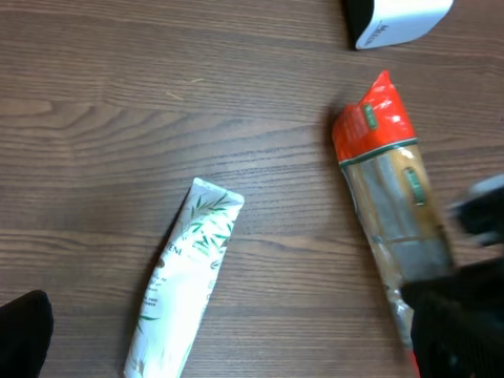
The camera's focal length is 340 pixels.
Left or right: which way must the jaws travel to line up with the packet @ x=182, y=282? left
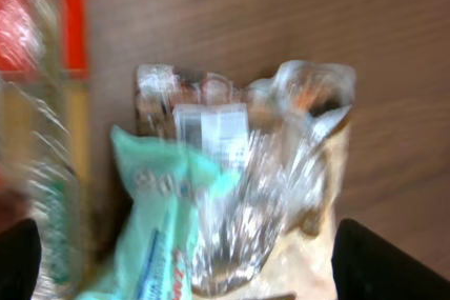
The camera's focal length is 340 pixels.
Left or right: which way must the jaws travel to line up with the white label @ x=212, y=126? right
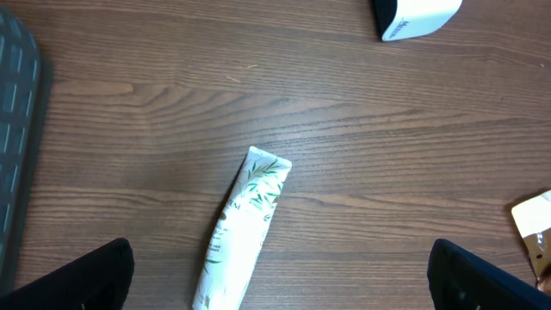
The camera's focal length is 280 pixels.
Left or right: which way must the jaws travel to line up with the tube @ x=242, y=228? left
